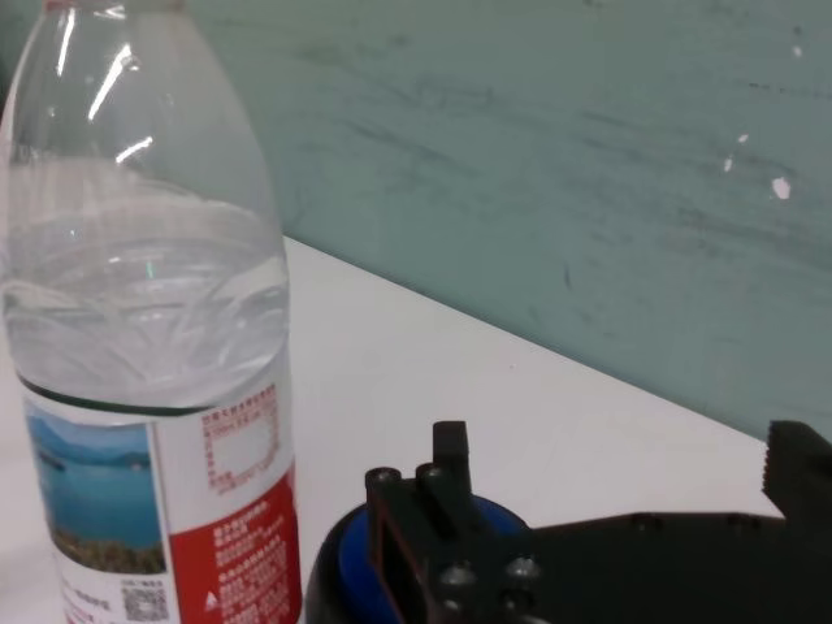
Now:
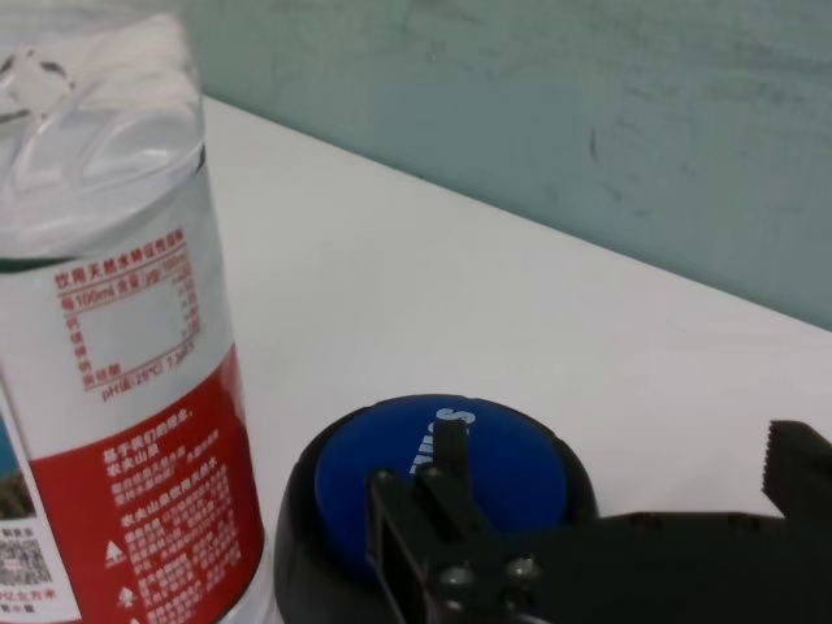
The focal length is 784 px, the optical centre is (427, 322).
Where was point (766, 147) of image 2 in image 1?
[705, 290]
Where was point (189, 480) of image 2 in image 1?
[262, 550]
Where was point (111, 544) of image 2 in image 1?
[210, 594]
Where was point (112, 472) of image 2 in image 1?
[218, 543]
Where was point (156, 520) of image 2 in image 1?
[240, 578]
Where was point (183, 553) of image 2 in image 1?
[254, 603]
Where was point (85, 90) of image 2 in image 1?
[231, 308]
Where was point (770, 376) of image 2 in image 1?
[707, 479]
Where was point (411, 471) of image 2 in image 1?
hidden
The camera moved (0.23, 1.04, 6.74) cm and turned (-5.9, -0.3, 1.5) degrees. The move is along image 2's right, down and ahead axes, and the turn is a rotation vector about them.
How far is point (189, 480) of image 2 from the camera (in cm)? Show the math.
Same point in image 1: (262, 550)
Lens distortion: small
With the camera's turn undone = (262, 550) rotated by (5.9, 0.3, -1.5) degrees = (275, 469)
Parallax in x = 275 - 189 = 86 px
Pixels from centre = 275 - 427 = -152 px
Depth = (focal length * move right - pixels from centre * move ahead) / parallax = (784 * 0.23 - (-152) * 6.74) / 86 = (180.32 - (-1024.48)) / 86 = 1204.8 / 86 = 14.0 cm
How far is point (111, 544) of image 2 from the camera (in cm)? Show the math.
Same point in image 1: (210, 594)
Lens distortion: small
With the camera's turn undone = (210, 594) rotated by (5.9, 0.3, -1.5) degrees = (227, 511)
Parallax in x = 227 - 111 = 116 px
Pixels from centre = 227 - 427 = -200 px
Depth = (focal length * move right - pixels from centre * move ahead) / parallax = (784 * 0.23 - (-200) * 6.74) / 116 = (180.32 - (-1348)) / 116 = 1528.32 / 116 = 13.2 cm
